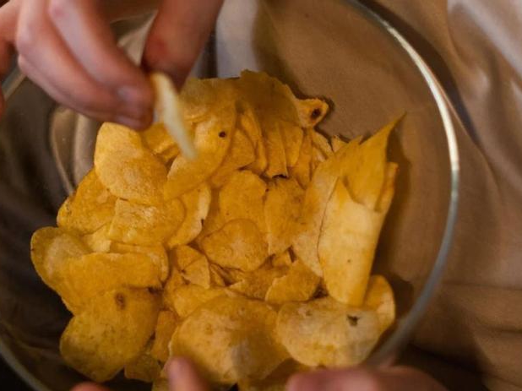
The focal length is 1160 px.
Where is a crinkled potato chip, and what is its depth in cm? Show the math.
Location: (348, 246)
Edges: (342, 181), (346, 303)
Size in pixels = sqrt((346 - 342)^2 + (303 - 181)^2) = 122 px
Actual size: about 5.6 cm
Depth = focal length * actual size / size in pixels = 1160 * 5.6 / 122 = 53.2 cm
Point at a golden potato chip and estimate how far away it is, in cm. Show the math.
Location: (318, 206)
Edges: (301, 260), (350, 142)
Size in pixels = sqrt((350 - 301)^2 + (260 - 142)^2) = 128 px
Actual size: about 6.3 cm
Depth = focal length * actual size / size in pixels = 1160 * 6.3 / 128 = 57.1 cm
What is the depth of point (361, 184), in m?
0.537
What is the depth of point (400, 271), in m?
0.540
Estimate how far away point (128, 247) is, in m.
0.586
